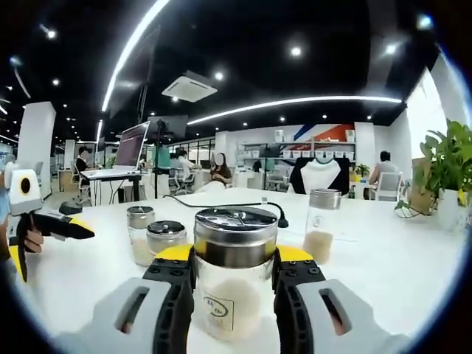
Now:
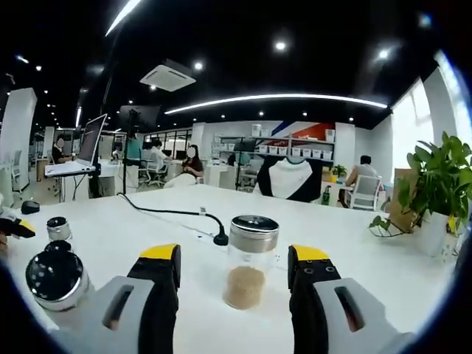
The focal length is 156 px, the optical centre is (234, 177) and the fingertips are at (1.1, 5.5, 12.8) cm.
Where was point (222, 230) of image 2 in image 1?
[282, 215]
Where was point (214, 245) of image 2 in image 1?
[277, 228]
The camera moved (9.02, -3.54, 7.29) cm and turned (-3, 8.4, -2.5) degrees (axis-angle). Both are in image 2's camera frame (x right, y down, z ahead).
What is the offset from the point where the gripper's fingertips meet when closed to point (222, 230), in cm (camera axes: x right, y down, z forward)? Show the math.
Same point in image 1: (282, 215)
Lens distortion: too large to triangulate
Estimated depth ≈ 32.7 cm
Right of the camera ≈ -2.7 cm
Down from the camera ≈ 11.7 cm
Offset = (right, down, depth) − fingertips = (-2.7, 11.7, 32.7) − (1.1, 5.5, 12.8) = (-3.8, 6.2, 19.9) cm
Between the fingers? no
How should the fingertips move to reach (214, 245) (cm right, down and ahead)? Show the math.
Same point in image 1: (277, 228)
Lens distortion: too large to triangulate
Estimated depth ≈ 31.9 cm
Right of the camera ≈ -4.3 cm
Down from the camera ≈ 15.1 cm
Offset = (right, down, depth) − fingertips = (-4.3, 15.1, 31.9) − (1.1, 5.5, 12.8) = (-5.4, 9.6, 19.1) cm
Between the fingers? no
